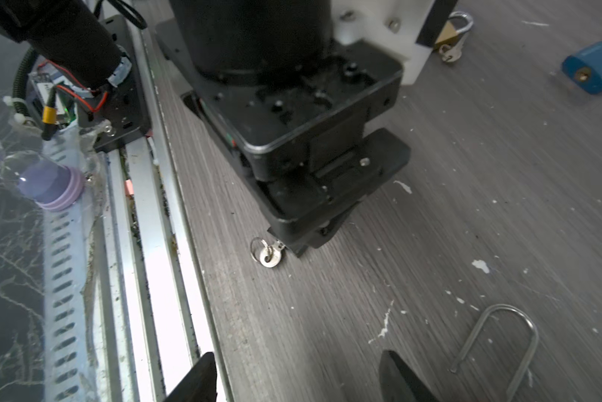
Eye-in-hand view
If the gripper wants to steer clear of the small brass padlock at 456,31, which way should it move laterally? left
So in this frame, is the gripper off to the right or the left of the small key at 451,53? left
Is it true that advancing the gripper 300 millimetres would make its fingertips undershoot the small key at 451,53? no
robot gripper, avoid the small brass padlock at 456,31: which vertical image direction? down
